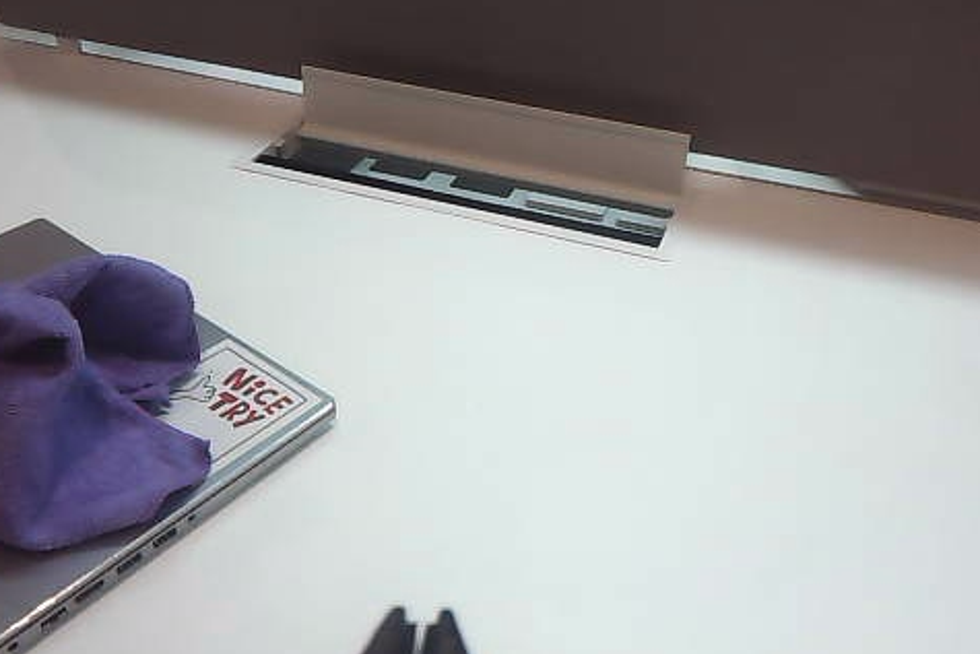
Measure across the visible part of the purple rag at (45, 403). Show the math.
Physical size: about 13.7 cm
Edges: (34, 278), (58, 545)
Size in pixels = sqrt((58 - 34)^2 + (545 - 278)^2) = 268 px
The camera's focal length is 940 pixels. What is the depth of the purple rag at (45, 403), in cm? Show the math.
Distance = focal length * physical size / size in pixels = 940 * 13.7 / 268 = 48.1 cm
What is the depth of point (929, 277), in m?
0.715
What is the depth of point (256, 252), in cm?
72.0
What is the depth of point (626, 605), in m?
0.474
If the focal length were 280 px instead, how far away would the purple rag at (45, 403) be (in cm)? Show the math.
Distance = focal length * physical size / size in pixels = 280 * 13.7 / 268 = 14.3 cm
